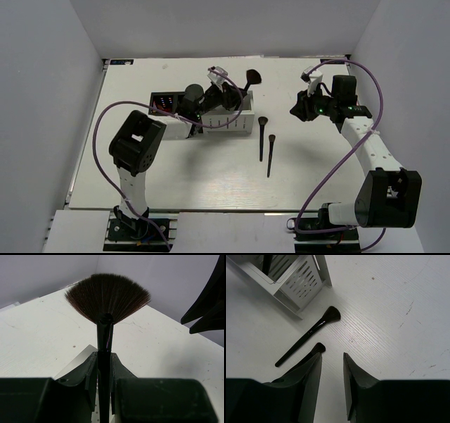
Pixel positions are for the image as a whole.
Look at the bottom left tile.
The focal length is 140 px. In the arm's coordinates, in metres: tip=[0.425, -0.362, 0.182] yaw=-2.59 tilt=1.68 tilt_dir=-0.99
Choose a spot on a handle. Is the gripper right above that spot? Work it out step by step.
Handle: pixel (104, 360)
Where the gripper would land: (104, 355)
Gap right in the picture ≈ -0.002 m
Gap up in the picture ≈ -0.013 m
Picture right, in the arm's axes = (cos(yaw), sin(yaw)) = (cos(-2.59), sin(-2.59)) = (-0.852, -0.524)
Picture up, in the arm's axes = (-sin(yaw), cos(yaw)) = (0.524, -0.852)
Move = gap right × picture right + gap up × picture up = -0.002 × (-0.852, -0.524) + (-0.013) × (0.524, -0.852) = (-0.005, 0.012) m
Goal = tip + move = (0.425, -0.362) + (-0.005, 0.012) = (0.420, -0.350) m
Length of the move = √((-0.005)² + 0.012²) = 0.013 m
Lined up (within 0.02 m)? 0.013 < 0.02, so yes
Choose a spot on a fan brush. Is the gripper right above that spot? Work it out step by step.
Fan brush: pixel (107, 297)
Where the gripper would land: (104, 355)
Gap right in the picture ≈ -0.010 m (as if seen from straight overhead; perspective puts the point's pixel right of the landing spot)
Gap up in the picture ≈ 0.026 m
Picture right, in the arm's axes = (cos(yaw), sin(yaw)) = (cos(-2.59), sin(-2.59)) = (-0.852, -0.524)
Picture up, in the arm's axes = (-sin(yaw), cos(yaw)) = (0.524, -0.852)
Move = gap right × picture right + gap up × picture up = -0.010 × (-0.852, -0.524) + 0.026 × (0.524, -0.852) = (0.022, -0.017) m
Goal = tip + move = (0.425, -0.362) + (0.022, -0.017) = (0.447, -0.379) m
Length of the move = √(0.022² + (-0.017)²) = 0.028 m
Lined up (within 0.02 m)? 0.028 ≥ 0.02, so no
